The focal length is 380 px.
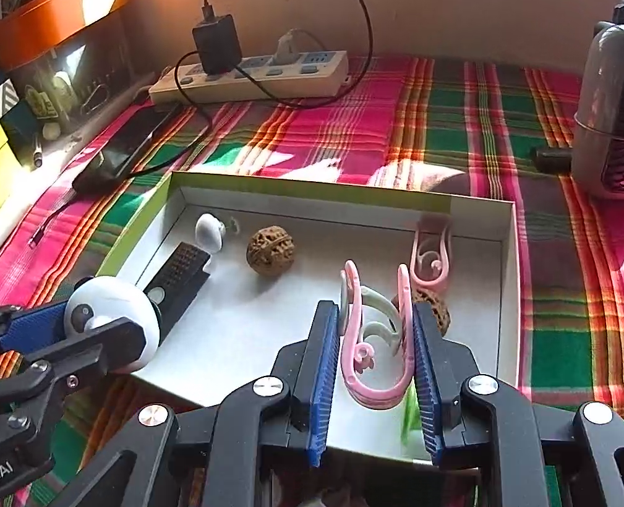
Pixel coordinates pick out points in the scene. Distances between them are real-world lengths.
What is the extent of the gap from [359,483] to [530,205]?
0.210m

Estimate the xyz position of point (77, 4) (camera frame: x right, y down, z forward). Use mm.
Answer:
(-339, -320, 362)

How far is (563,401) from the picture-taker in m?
0.150

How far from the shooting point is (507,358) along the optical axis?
0.156 metres

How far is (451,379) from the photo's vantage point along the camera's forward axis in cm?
8.0

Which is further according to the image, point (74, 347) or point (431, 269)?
point (431, 269)

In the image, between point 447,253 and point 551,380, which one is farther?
point 447,253

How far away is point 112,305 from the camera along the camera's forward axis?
0.474 feet

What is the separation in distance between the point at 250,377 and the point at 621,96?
0.273 meters

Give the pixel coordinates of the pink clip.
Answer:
[372,346]

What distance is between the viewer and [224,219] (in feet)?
0.904

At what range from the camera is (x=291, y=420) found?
78 mm

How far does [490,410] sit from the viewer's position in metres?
0.068

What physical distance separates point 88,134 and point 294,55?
0.319 m

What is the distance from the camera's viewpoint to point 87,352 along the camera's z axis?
121 mm

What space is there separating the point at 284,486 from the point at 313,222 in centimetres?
16.7

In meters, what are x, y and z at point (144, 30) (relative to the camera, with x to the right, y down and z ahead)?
(-0.292, -0.352, 0.506)
